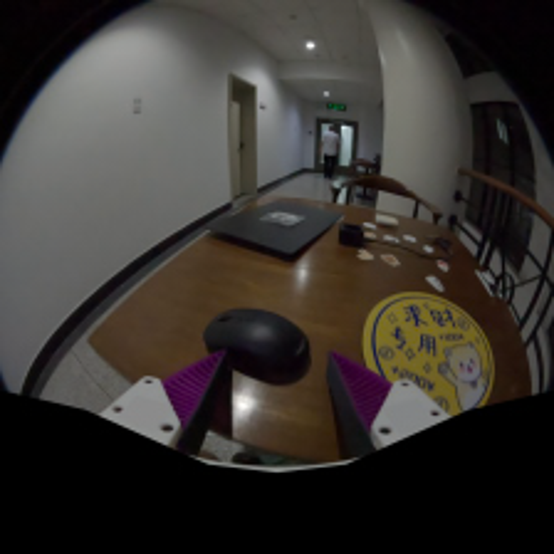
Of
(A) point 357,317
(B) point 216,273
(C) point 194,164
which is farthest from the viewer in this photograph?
(C) point 194,164

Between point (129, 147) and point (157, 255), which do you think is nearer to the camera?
point (129, 147)

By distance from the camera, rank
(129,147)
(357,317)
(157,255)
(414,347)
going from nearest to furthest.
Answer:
1. (414,347)
2. (357,317)
3. (129,147)
4. (157,255)

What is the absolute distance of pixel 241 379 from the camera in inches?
7.36

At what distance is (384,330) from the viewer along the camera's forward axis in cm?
23.4

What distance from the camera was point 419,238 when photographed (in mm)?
481

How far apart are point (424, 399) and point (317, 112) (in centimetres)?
731.0

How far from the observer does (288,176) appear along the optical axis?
5.238 meters

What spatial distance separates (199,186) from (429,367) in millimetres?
2606

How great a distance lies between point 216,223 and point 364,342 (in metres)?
0.401

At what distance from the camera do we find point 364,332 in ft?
0.764

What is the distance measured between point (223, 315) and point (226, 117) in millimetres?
2997

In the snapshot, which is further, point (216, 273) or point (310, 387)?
point (216, 273)

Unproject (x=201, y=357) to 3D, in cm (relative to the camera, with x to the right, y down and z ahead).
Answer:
(-7.9, 8.5, 20.6)

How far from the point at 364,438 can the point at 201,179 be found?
2666 millimetres

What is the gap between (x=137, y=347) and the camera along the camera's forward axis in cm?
20.5

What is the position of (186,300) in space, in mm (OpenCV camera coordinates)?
(-125, 33, 280)

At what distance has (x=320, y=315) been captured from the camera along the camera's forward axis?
26.1 centimetres

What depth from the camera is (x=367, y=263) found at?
14.44 inches

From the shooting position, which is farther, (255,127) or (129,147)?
(255,127)

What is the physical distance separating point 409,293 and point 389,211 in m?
1.626

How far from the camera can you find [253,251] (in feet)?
1.318

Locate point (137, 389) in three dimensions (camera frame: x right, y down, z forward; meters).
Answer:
(-0.073, 0.059, 0.083)
